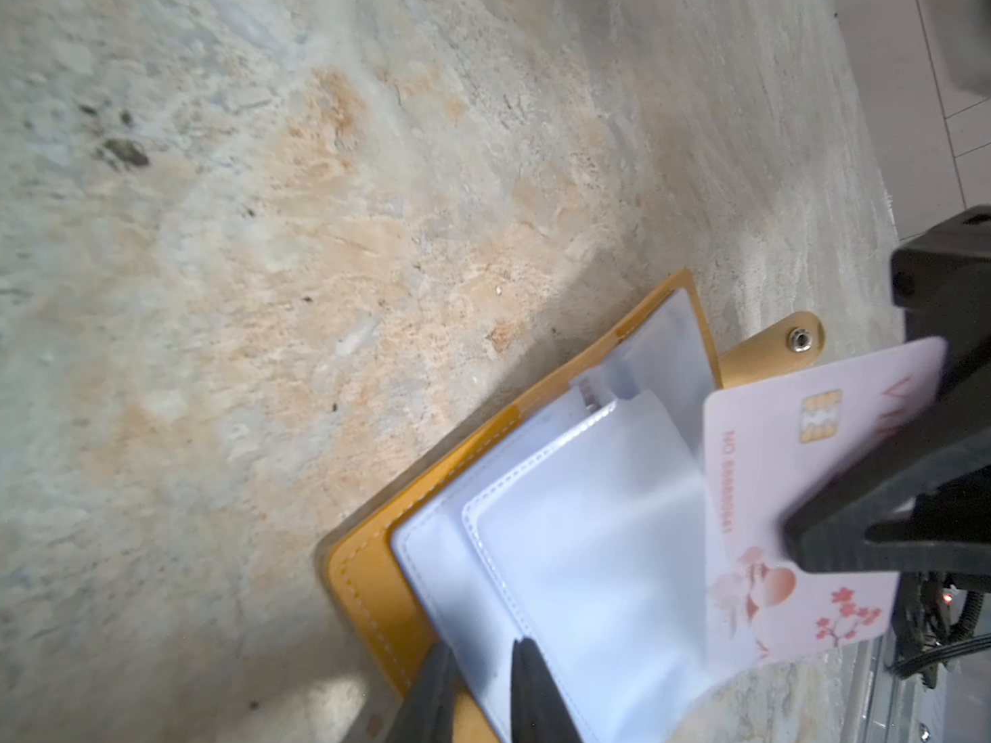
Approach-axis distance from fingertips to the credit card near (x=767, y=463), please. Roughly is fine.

roughly 0.03m

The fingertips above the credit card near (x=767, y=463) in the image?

no

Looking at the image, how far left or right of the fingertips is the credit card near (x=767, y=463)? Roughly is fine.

right 0.07m

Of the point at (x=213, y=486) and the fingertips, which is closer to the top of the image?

the point at (x=213, y=486)

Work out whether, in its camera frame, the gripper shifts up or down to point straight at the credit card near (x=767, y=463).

up

